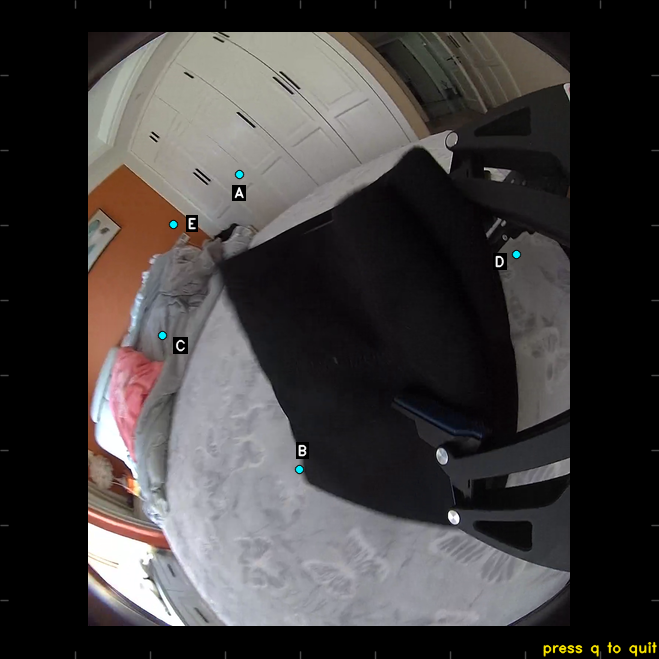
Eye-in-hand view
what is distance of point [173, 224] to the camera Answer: 176 cm
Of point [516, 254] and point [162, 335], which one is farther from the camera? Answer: point [162, 335]
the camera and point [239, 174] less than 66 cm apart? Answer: no
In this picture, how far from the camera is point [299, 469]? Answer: 29 cm
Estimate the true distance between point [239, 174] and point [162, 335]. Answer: 150 cm
